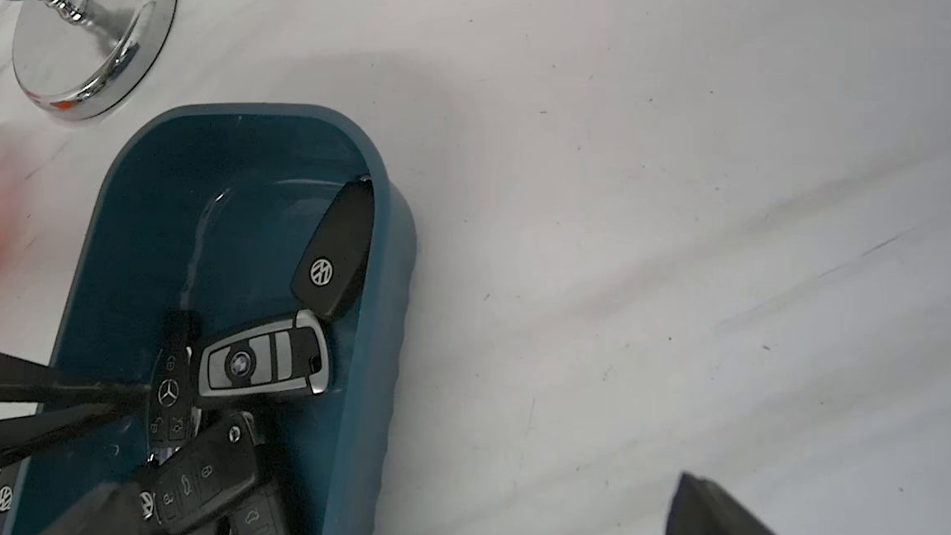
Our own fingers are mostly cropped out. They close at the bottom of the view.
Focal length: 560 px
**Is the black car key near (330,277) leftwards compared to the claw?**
Yes.

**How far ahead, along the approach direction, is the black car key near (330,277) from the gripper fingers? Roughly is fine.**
Roughly 7 inches.

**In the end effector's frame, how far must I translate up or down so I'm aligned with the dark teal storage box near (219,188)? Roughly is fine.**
Down by 2 inches.

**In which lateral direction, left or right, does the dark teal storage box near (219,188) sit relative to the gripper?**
Left.

